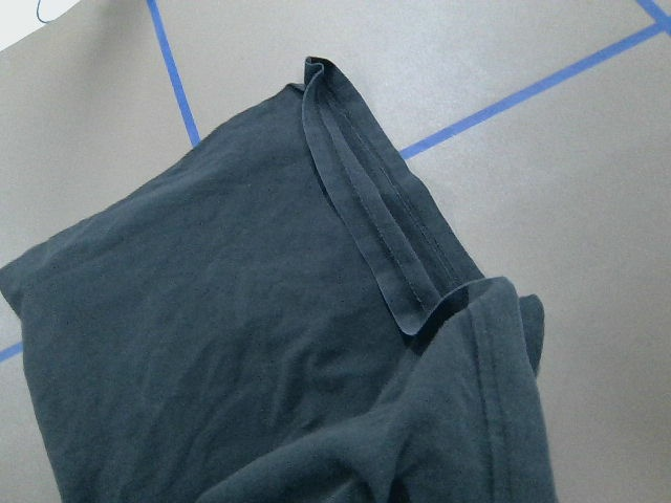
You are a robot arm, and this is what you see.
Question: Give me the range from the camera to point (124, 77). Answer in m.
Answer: 0.527

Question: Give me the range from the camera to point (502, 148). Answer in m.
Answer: 0.381

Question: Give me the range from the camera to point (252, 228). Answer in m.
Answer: 0.409

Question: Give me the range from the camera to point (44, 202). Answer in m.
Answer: 0.492

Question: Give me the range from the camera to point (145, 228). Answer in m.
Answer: 0.436

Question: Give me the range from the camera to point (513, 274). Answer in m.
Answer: 0.345

